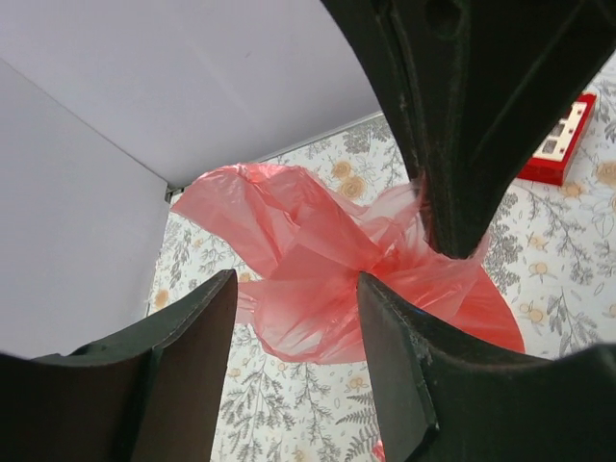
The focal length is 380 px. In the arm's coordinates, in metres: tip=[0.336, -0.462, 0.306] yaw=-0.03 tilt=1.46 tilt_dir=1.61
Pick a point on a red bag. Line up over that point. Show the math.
Red bag: at (309, 241)
Spot straight below the gripper: (296, 280)
Error right in the image ≈ 0.012 m
Error up in the image ≈ 0.009 m
Image right, in the arm's axes = (cos(yaw), sin(yaw)) = (cos(-0.03), sin(-0.03)) = (1.000, -0.030)
Image up, in the arm's axes = (-sin(yaw), cos(yaw)) = (0.030, 1.000)
Move = error right × image right + error up × image up = 0.012 × (1.000, -0.030) + 0.009 × (0.030, 1.000) = (0.012, 0.009) m
Goal = tip + move = (0.336, -0.462) + (0.012, 0.009) = (0.348, -0.453) m
Length of the move = √(0.012² + 0.009²) = 0.015 m
Lined up before moving (within 0.02 m)? 0.015 < 0.02, so yes
